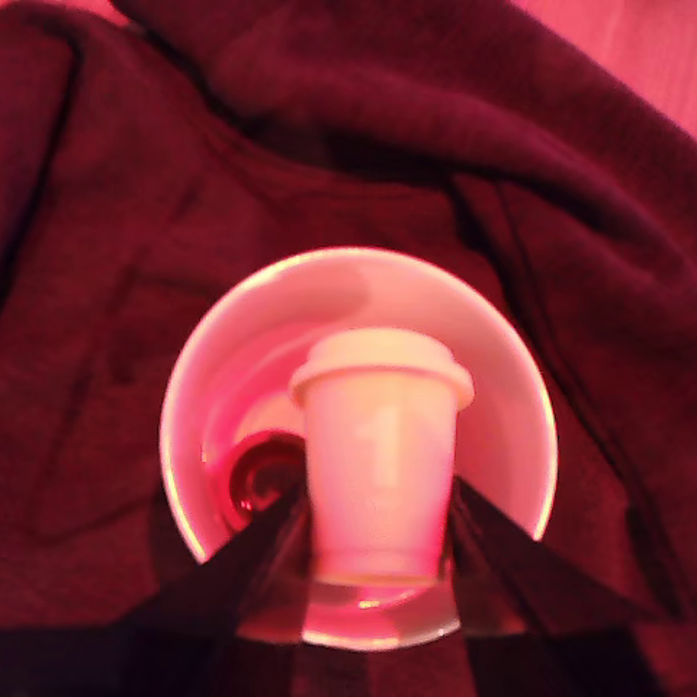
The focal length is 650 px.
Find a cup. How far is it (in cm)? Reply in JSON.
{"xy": [379, 392], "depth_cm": 12.0}
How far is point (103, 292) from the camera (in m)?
0.20
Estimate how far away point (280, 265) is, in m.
0.14
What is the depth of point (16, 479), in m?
0.18
